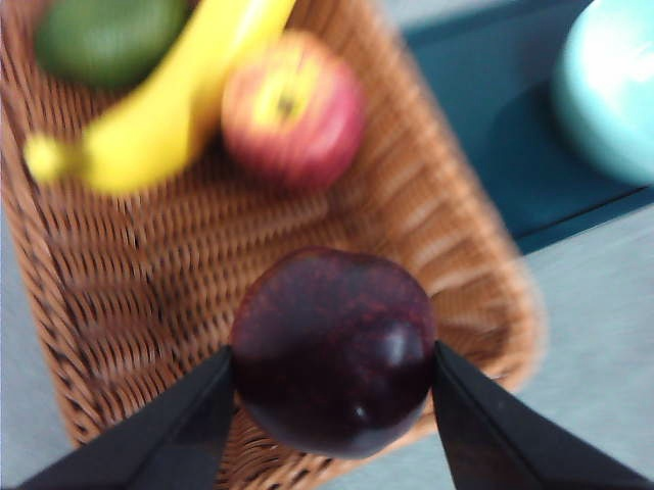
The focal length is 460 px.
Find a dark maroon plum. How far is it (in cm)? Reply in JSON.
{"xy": [334, 331], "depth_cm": 10.9}
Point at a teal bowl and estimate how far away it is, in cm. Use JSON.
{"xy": [605, 70], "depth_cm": 29.5}
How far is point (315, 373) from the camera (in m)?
0.107
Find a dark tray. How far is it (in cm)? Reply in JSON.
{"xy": [486, 61], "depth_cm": 30.4}
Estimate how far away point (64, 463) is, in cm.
7.2
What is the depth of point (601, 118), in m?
0.242
